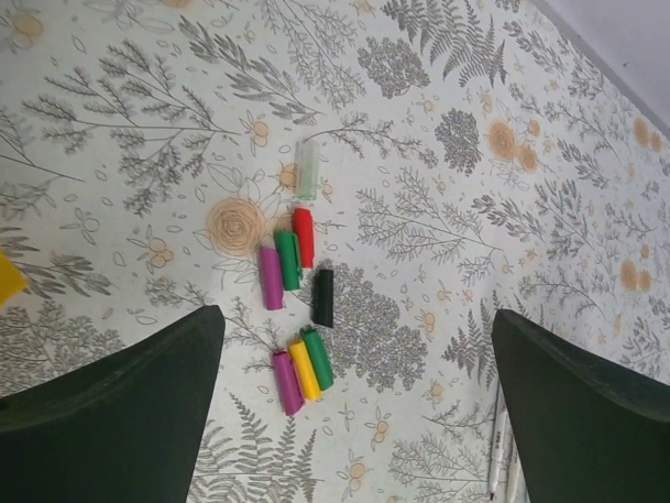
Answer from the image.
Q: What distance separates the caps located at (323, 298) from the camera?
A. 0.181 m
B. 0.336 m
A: B. 0.336 m
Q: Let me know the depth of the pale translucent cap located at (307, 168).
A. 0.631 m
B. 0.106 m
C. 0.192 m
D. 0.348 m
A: D. 0.348 m
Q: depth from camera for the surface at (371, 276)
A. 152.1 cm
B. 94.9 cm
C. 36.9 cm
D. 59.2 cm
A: C. 36.9 cm
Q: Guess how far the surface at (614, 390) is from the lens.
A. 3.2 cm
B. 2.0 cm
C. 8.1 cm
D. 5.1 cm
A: C. 8.1 cm
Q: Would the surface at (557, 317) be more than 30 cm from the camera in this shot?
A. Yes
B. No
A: A. Yes
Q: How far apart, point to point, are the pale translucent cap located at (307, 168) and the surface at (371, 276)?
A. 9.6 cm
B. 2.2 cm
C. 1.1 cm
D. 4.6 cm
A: A. 9.6 cm
